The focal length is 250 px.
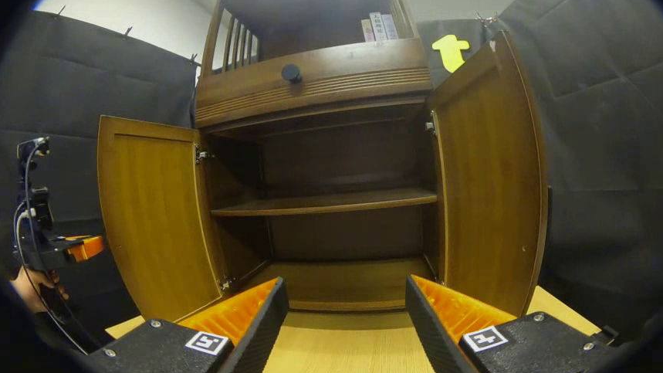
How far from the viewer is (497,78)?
8.21 inches

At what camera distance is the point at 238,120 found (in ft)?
1.746

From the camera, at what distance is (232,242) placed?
741mm

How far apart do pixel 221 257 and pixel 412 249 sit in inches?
27.51

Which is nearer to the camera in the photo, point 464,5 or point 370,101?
point 370,101

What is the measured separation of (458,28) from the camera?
3.167 ft

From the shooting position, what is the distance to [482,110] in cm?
26.6

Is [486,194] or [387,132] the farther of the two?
[387,132]

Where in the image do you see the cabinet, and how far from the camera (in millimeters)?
[320, 79], 473 millimeters

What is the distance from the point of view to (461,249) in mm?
400

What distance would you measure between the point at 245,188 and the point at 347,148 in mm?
408

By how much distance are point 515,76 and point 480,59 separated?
0.077 meters

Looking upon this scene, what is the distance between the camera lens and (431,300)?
0.371 ft

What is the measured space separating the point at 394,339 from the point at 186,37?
7.916ft

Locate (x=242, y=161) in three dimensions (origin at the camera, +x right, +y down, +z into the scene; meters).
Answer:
(-0.313, -0.094, 0.827)

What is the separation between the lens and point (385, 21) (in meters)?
0.666

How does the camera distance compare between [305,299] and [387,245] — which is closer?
[305,299]

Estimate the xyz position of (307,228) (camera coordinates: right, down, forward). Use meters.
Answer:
(-0.100, 0.200, 1.009)
